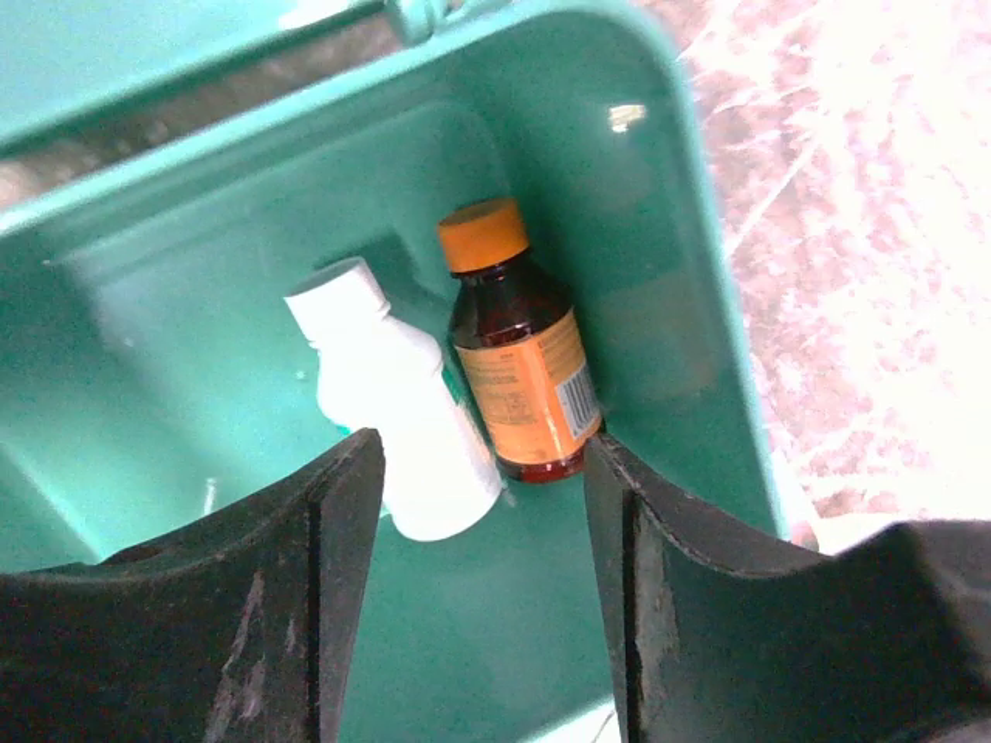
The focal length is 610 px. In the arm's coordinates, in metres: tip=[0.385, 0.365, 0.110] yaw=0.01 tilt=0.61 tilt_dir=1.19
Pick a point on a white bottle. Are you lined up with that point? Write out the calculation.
White bottle: pixel (380, 383)
Going straight down, the gripper lands at: (447, 353)
Gap right in the picture ≈ -0.024 m
Gap up in the picture ≈ -0.004 m
Picture right, in the arm's axes = (cos(yaw), sin(yaw)) = (cos(0.01), sin(0.01)) = (1.000, 0.010)
Picture up, in the arm's axes = (-sin(yaw), cos(yaw)) = (-0.010, 1.000)
Move = gap right · picture right + gap up · picture up = -0.024 · (1.000, 0.010) + (-0.004) · (-0.010, 1.000) = (-0.024, -0.004) m
Target = tip + move = (0.385, 0.365) + (-0.024, -0.004) = (0.361, 0.361) m
Distance to move = √((-0.024)² + (-0.004)²) = 0.024 m
Lined up (within 0.02 m)? 0.024 ≥ 0.02, so no
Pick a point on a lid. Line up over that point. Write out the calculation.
Lid: pixel (483, 232)
Going straight down, the gripper lands at: (447, 353)
Gap right in the picture ≈ 0.011 m
Gap up in the picture ≈ 0.042 m
Picture right, in the arm's axes = (cos(yaw), sin(yaw)) = (cos(0.01), sin(0.01)) = (1.000, 0.010)
Picture up, in the arm's axes = (-sin(yaw), cos(yaw)) = (-0.010, 1.000)
Move = gap right · picture right + gap up · picture up = 0.011 · (1.000, 0.010) + 0.042 · (-0.010, 1.000) = (0.011, 0.042) m
Target = tip + move = (0.385, 0.365) + (0.011, 0.042) = (0.396, 0.407) m
Distance to move = √(0.011² + 0.042²) = 0.043 m
Lined up already (within 0.02 m)? 0.043 ≥ 0.02, so no
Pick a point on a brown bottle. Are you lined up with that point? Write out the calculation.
Brown bottle: pixel (514, 332)
Going straight down, the gripper lands at: (447, 353)
Gap right in the picture ≈ 0.021 m
Gap up in the picture ≈ 0.011 m
Picture right, in the arm's axes = (cos(yaw), sin(yaw)) = (cos(0.01), sin(0.01)) = (1.000, 0.010)
Picture up, in the arm's axes = (-sin(yaw), cos(yaw)) = (-0.010, 1.000)
Move = gap right · picture right + gap up · picture up = 0.021 · (1.000, 0.010) + 0.011 · (-0.010, 1.000) = (0.021, 0.011) m
Target = tip + move = (0.385, 0.365) + (0.021, 0.011) = (0.406, 0.376) m
Distance to move = √(0.021² + 0.011²) = 0.024 m
Lined up (within 0.02 m)? 0.024 ≥ 0.02, so no
